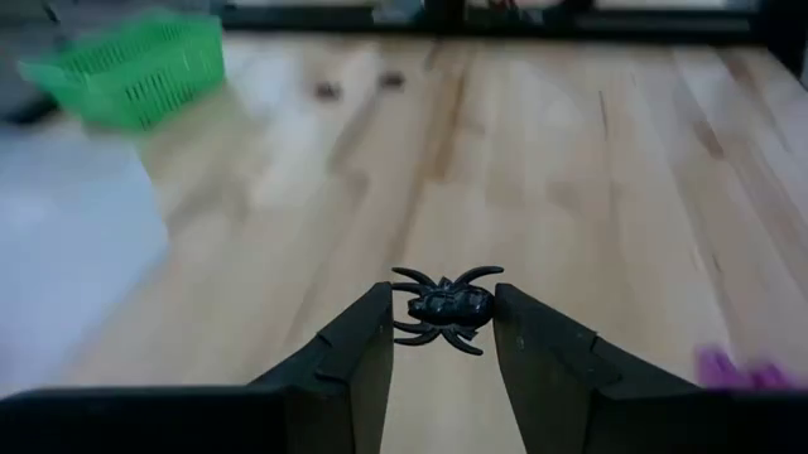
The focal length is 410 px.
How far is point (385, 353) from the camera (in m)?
0.087
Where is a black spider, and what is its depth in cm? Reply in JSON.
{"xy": [452, 304], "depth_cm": 10.5}
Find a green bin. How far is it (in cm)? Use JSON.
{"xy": [135, 69], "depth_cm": 35.4}
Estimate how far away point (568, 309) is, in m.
0.223
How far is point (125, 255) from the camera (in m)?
0.250
